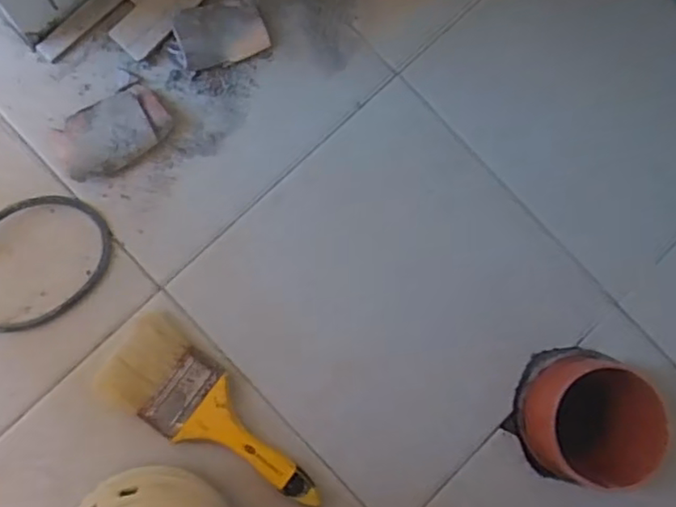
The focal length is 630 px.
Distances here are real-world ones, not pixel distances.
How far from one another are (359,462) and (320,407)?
0.059m

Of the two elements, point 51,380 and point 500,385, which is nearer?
point 51,380

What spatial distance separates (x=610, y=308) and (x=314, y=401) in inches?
11.13

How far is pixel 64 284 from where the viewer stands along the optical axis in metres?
0.527

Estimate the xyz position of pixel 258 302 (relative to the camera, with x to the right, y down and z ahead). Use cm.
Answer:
(-7.1, 4.4, 55.7)

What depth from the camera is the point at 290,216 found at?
1.883ft

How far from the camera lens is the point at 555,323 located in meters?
0.585

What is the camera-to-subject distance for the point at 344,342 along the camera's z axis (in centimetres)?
58.3

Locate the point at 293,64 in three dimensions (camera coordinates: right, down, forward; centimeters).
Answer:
(-4.2, -17.4, 57.3)

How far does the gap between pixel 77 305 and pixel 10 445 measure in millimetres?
128

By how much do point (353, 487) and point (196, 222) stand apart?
10.70 inches

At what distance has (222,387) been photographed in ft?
1.720

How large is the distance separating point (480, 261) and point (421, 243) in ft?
0.181

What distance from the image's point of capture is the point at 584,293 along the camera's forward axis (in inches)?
23.22

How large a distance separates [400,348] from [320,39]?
296 mm

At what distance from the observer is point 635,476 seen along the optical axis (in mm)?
552

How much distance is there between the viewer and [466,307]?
0.586 m

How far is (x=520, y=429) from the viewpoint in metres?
0.579

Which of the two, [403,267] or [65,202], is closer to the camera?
[65,202]

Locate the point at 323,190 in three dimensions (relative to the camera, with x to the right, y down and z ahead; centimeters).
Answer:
(-1.4, -5.8, 58.1)
